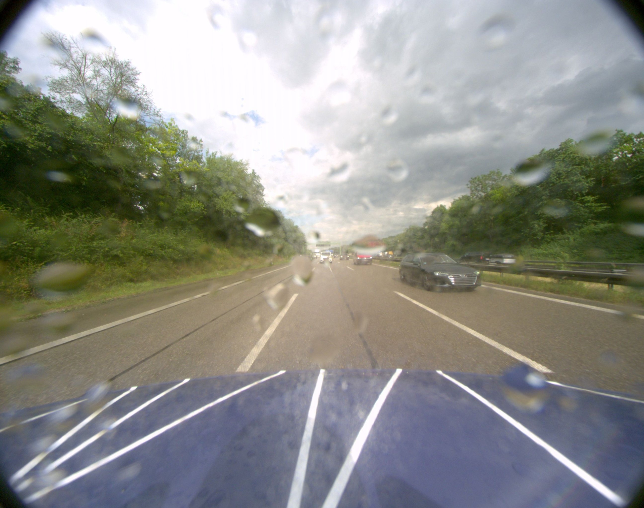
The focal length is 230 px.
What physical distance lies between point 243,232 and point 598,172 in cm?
5615

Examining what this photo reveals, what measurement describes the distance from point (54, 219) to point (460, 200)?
68.4 meters

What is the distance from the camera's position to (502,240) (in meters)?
46.1

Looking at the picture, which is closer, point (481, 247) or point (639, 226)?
point (639, 226)

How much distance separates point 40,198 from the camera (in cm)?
1301

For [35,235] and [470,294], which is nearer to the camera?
[470,294]

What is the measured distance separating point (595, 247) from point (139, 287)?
4719 cm

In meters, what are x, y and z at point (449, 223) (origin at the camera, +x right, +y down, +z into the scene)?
(31.90, -8.36, 57.01)

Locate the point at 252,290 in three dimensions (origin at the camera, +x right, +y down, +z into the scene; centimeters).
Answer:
(-340, 162, 1082)

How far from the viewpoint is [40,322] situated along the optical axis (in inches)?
261

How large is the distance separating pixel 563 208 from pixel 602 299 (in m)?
40.0

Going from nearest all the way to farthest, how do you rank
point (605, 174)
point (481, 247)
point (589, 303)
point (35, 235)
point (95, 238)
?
1. point (589, 303)
2. point (35, 235)
3. point (95, 238)
4. point (605, 174)
5. point (481, 247)

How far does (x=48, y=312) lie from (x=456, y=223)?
2536 inches

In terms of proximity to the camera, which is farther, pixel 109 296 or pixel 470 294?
pixel 109 296

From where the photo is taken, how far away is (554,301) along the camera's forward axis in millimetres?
7078

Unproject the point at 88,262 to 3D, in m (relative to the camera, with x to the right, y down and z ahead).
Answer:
(-12.16, 0.29, 11.71)

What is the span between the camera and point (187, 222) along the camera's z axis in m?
22.9

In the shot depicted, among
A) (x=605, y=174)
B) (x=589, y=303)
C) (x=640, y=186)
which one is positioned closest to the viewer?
(x=589, y=303)

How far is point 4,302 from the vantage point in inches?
314

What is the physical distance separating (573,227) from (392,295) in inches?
1736

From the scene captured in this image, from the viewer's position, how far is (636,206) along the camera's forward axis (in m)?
31.5

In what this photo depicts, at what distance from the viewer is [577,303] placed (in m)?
6.51

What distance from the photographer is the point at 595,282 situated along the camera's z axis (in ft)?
21.8
